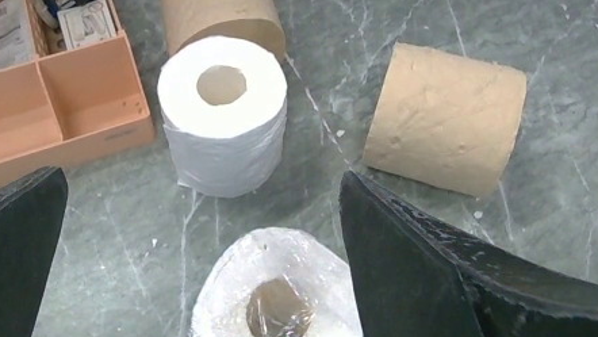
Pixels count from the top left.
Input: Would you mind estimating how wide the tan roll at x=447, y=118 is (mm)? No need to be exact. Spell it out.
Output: one hundred five millimetres
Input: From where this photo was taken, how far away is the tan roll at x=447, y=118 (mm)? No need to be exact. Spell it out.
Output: four hundred eleven millimetres
